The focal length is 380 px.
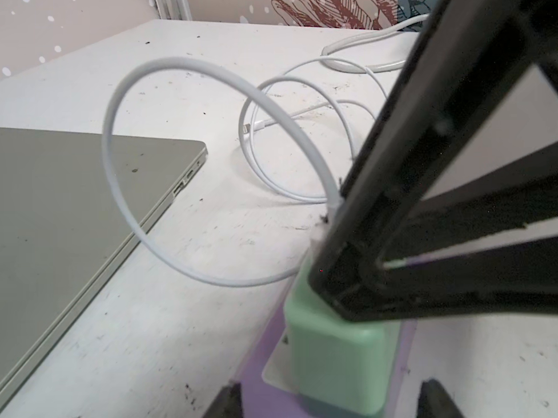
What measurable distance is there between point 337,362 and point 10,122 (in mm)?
426

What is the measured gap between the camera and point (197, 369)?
17.2 cm

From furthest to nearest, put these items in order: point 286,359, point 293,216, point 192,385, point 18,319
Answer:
point 293,216 → point 18,319 → point 192,385 → point 286,359

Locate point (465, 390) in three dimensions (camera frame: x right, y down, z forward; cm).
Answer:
(7.2, 6.5, 14.5)

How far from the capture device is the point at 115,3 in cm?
66.5

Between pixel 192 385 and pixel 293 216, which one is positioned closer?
pixel 192 385

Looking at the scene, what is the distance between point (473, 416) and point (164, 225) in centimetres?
18.9

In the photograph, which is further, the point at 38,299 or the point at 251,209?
the point at 251,209

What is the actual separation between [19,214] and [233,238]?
13.4 centimetres

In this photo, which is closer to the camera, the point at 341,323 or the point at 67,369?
the point at 341,323

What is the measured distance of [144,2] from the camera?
2.331ft

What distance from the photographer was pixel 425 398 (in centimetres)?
8.6

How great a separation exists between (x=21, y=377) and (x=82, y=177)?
5.40 inches

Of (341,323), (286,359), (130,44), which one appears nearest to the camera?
(341,323)

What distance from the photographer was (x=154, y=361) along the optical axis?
7.06 inches

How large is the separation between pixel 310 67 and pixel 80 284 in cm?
31.2

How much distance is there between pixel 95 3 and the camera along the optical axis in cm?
63.8

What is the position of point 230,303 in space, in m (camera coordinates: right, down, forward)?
(-0.022, 0.042, 0.196)

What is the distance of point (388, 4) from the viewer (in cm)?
54.8

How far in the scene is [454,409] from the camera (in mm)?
82

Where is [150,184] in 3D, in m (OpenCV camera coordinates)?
(-0.082, -0.016, 0.263)

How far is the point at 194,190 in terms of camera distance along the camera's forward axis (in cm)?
27.2

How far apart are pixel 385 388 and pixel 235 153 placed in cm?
22.4
